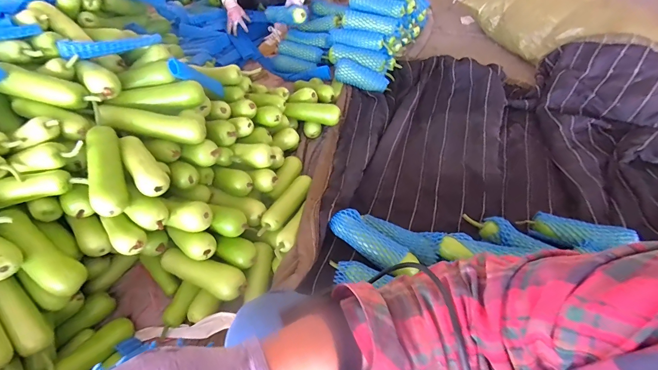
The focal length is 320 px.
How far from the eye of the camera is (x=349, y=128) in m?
1.143

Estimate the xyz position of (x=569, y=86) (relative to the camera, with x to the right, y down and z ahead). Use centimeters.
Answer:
(79.7, -32.7, 106.2)

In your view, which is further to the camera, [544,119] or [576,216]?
[544,119]

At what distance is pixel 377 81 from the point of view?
1.256m

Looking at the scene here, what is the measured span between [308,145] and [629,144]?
1.000 metres

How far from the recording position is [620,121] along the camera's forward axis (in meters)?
1.015

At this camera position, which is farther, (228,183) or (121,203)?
(228,183)

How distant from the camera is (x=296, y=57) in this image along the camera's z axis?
141.6 centimetres

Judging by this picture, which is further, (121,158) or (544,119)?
(544,119)

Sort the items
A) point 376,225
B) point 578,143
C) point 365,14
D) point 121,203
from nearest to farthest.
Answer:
point 121,203
point 376,225
point 578,143
point 365,14

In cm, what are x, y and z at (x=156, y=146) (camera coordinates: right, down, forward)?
(-44.5, -9.8, 82.9)

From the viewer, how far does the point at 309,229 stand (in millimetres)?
831

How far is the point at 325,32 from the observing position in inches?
54.73

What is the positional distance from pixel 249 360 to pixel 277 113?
2.918 ft

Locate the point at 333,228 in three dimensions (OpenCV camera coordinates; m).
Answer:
(0.011, 0.115, 0.846)

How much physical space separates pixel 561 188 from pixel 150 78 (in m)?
1.223

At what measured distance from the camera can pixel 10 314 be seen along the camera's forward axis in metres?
0.633

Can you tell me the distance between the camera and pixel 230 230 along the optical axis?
80.8cm

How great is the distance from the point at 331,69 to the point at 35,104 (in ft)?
3.063

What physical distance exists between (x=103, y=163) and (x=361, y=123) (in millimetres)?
778

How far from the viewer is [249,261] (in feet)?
2.633

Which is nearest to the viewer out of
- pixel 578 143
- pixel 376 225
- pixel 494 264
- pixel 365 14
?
pixel 494 264

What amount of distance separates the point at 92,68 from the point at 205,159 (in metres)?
0.337
